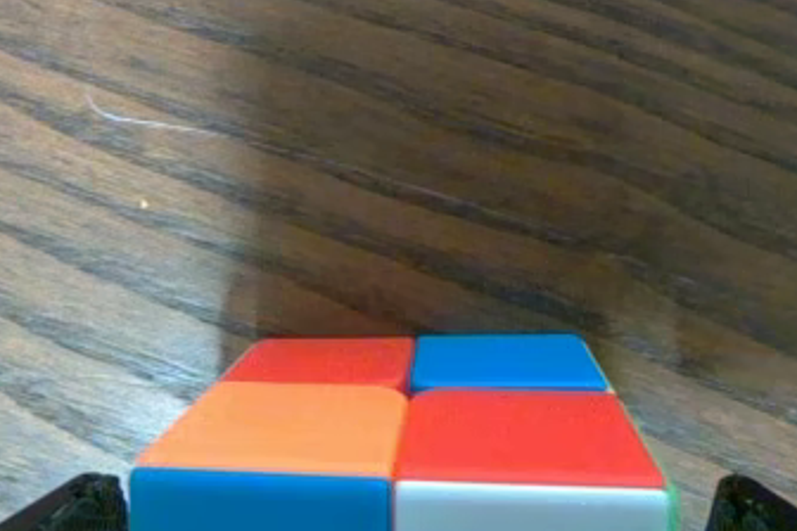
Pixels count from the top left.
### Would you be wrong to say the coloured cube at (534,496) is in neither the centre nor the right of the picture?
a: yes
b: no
a: yes

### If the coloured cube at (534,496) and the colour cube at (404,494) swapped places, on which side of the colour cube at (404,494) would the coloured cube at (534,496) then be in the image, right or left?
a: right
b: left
b: left

